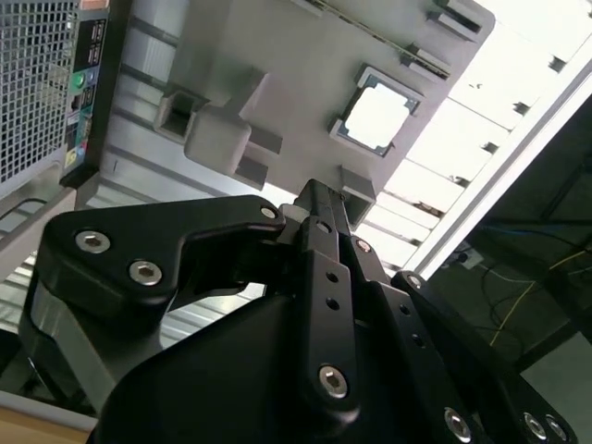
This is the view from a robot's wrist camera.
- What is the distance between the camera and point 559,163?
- Close to 1.153 m.
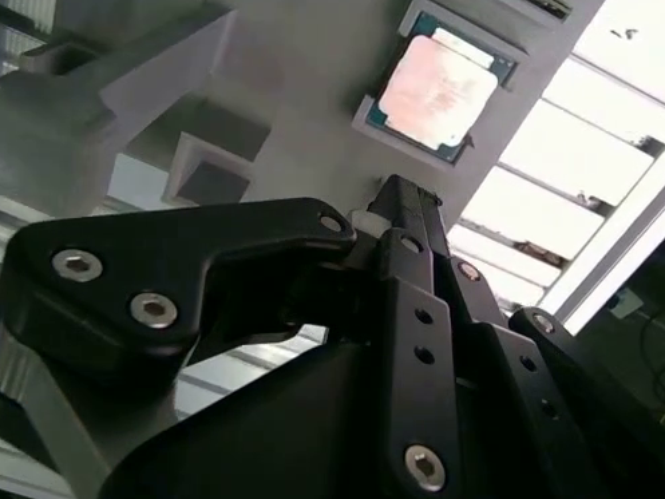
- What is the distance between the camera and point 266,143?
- Close to 0.269 m.
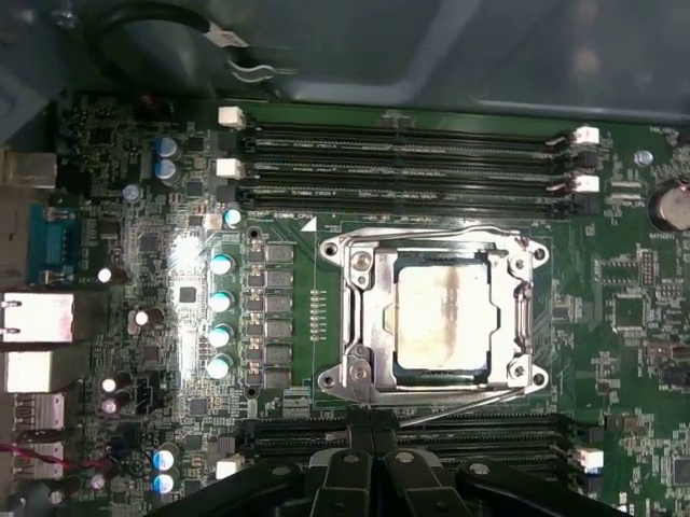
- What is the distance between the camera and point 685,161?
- Close to 0.204 m.
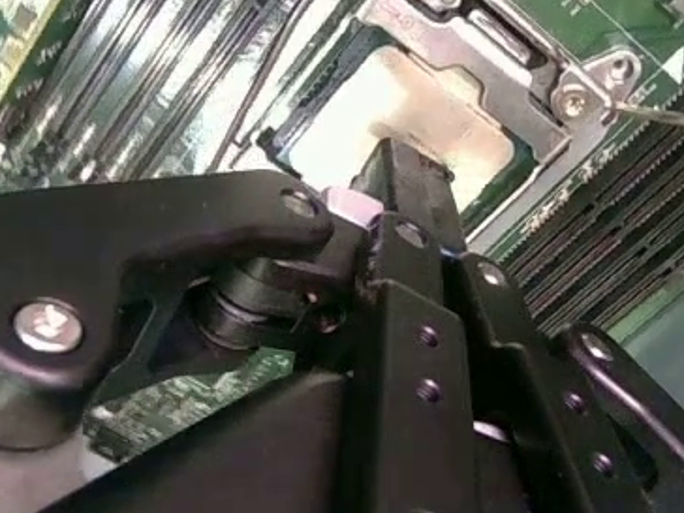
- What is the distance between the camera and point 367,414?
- Close to 0.077 m.
